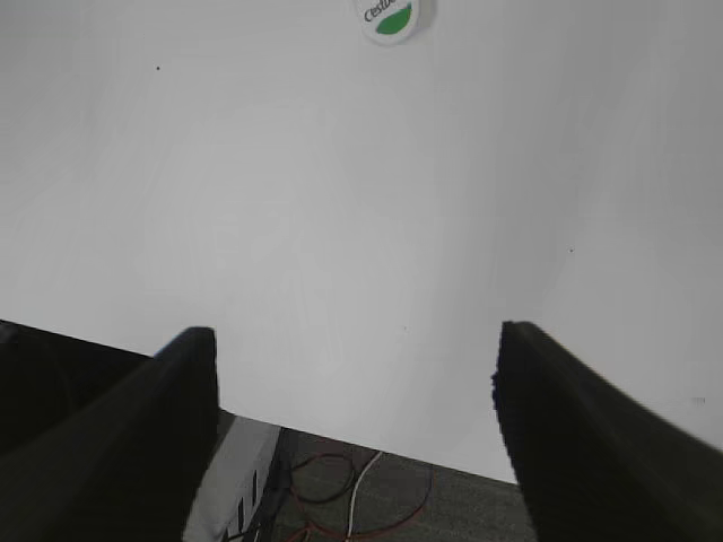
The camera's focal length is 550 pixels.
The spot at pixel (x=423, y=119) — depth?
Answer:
Roughly 293 mm.
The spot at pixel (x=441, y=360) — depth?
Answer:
Roughly 327 mm.
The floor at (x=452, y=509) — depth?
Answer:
Roughly 1069 mm.
